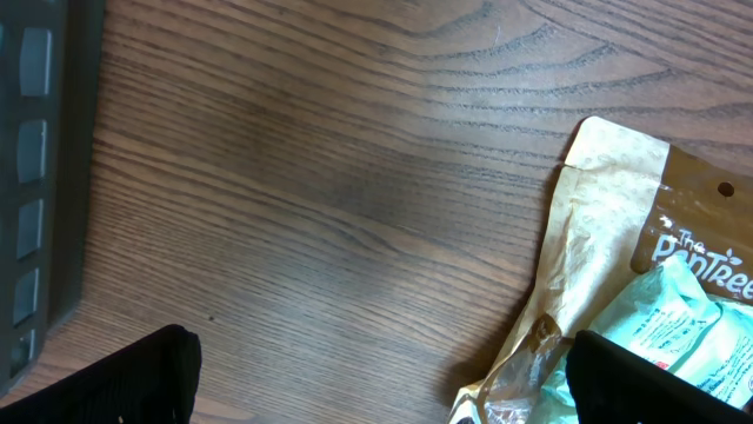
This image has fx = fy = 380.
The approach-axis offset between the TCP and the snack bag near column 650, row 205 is 10.0 cm.
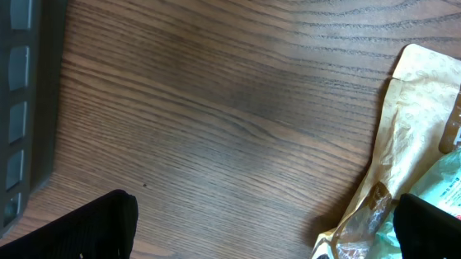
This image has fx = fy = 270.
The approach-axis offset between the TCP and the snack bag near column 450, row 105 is 10.1 cm.
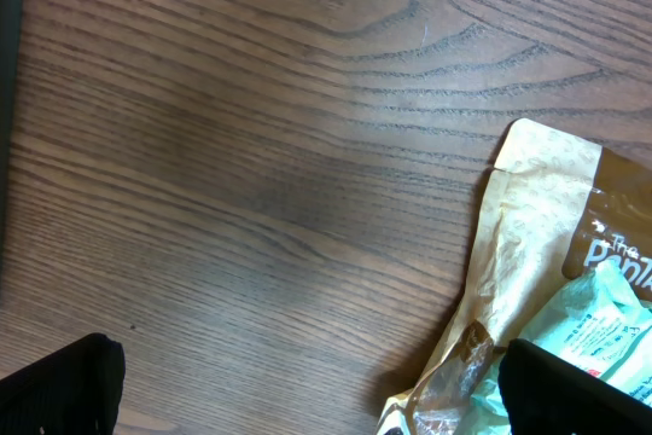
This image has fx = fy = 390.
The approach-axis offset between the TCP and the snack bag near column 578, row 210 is 10.1 cm.
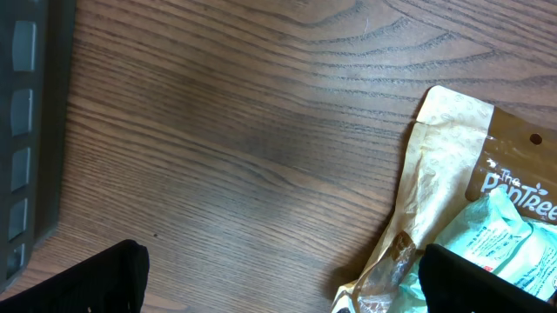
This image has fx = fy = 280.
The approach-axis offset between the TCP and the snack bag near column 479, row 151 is 10.1 cm.
